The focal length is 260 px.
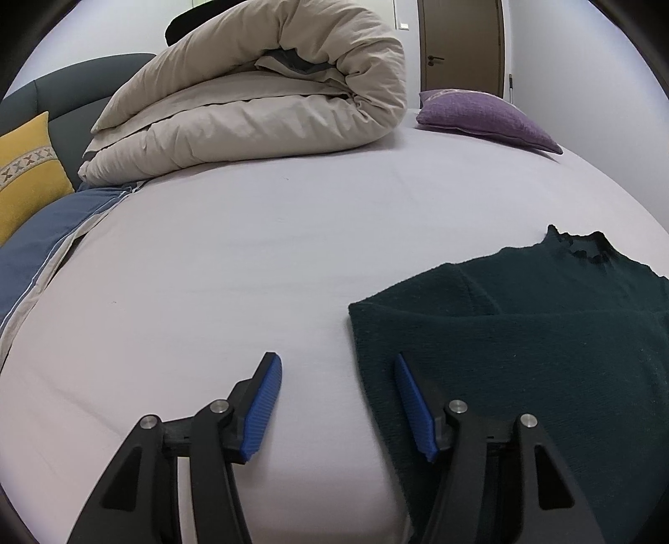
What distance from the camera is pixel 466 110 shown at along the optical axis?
48.3 centimetres

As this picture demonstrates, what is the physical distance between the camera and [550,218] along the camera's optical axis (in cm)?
22.9

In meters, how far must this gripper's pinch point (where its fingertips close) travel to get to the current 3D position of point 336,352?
0.006

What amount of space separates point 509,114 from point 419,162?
1.469 ft

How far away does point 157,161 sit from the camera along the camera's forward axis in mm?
407

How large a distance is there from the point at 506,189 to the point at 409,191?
0.522 feet

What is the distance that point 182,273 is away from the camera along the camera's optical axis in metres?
0.197

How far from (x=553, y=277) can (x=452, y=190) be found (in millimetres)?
167

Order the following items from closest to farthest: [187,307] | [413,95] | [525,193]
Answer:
1. [187,307]
2. [525,193]
3. [413,95]

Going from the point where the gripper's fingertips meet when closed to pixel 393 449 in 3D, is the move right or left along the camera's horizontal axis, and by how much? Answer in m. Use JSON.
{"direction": "right", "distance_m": 0.025}

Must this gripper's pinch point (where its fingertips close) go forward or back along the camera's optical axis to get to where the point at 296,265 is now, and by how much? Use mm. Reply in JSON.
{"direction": "forward", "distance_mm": 60}

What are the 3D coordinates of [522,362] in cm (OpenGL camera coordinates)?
(10.1, -4.0, -10.8)

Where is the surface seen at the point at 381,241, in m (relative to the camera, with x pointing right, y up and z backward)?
(0.039, 0.039, -0.204)

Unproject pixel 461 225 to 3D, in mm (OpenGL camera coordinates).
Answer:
(119, 59, -216)

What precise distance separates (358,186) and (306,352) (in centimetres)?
21.4

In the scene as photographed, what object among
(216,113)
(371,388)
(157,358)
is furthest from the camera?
(216,113)

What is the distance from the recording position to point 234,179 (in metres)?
0.346

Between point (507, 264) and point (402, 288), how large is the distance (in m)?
0.092

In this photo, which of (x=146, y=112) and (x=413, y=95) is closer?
(x=146, y=112)

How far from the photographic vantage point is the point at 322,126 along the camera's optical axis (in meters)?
0.346

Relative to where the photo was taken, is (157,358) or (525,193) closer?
(157,358)

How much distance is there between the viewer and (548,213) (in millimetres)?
238

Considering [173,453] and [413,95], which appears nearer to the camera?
[173,453]

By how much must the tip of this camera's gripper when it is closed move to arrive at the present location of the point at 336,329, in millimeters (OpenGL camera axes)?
(2, 12, -17)

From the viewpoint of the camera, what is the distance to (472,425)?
2.56 inches

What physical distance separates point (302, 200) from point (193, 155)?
1.058ft

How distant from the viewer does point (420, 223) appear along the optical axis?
22.0 centimetres
